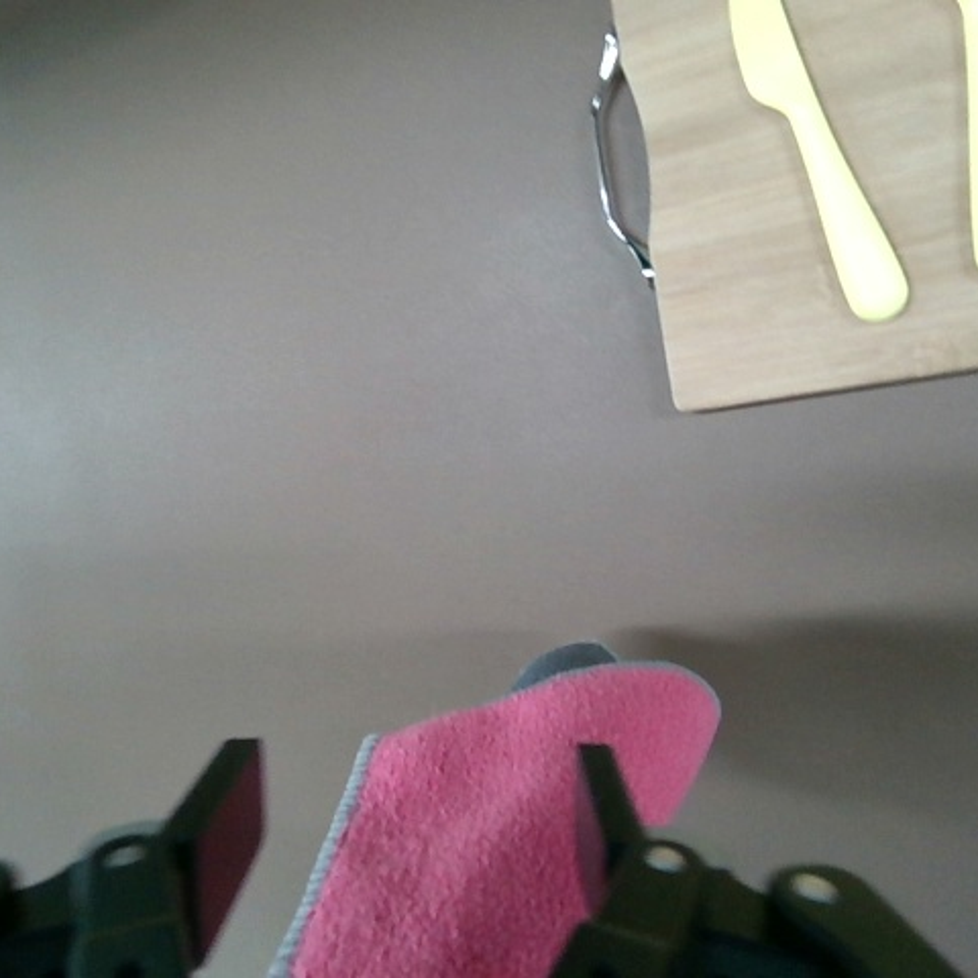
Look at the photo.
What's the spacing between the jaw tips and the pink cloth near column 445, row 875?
Around 2.3 cm to the pink cloth.
